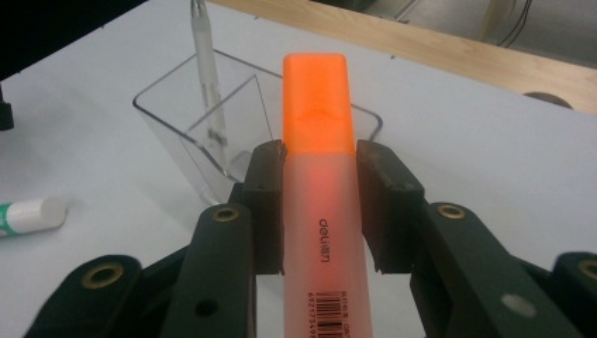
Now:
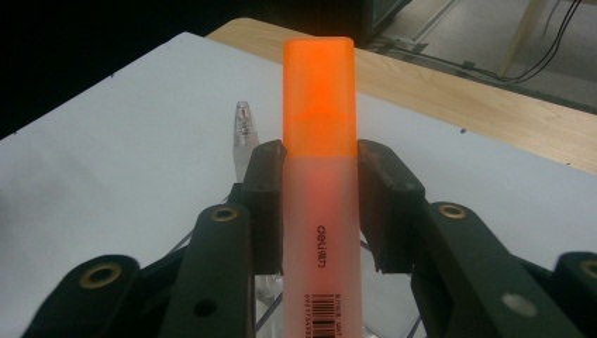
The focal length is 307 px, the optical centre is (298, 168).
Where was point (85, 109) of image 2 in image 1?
[80, 53]
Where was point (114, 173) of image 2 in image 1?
[110, 98]
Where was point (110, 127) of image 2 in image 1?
[104, 66]
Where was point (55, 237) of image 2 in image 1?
[64, 142]
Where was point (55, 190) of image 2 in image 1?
[60, 112]
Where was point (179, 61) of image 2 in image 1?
[163, 14]
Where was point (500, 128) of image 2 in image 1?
[429, 60]
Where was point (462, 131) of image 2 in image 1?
[394, 58]
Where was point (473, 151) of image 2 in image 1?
[401, 72]
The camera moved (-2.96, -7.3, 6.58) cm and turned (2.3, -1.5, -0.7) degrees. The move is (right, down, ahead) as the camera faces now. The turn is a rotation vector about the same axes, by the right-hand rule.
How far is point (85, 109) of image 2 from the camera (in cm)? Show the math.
Same point in image 1: (80, 53)
Lens distortion: small
Corrected for the turn = (80, 53) rotated by (-2.3, 1.5, 0.7) degrees = (96, 66)
Shift in y = 66 - 109 = -43 px
Pixels from centre = 66 - 168 = -102 px
Depth = (focal length × move down - pixels from centre × move ahead) / shift = (307 × (-7.3) - (-102) × 6.58) / (-43) = (-2241.1 - (-671.16)) / (-43) = -1569.94 / (-43) = 36.5 cm
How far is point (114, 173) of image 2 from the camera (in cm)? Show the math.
Same point in image 1: (110, 98)
Lens distortion: small
Corrected for the turn = (110, 98) rotated by (-2.3, 1.5, 0.7) degrees = (123, 110)
Shift in y = 110 - 173 = -63 px
Pixels from centre = 110 - 168 = -58 px
Depth = (focal length × move down - pixels from centre × move ahead) / shift = (307 × (-7.3) - (-58) × 6.58) / (-63) = (-2241.1 - (-381.64)) / (-63) = -1859.46 / (-63) = 29.5 cm
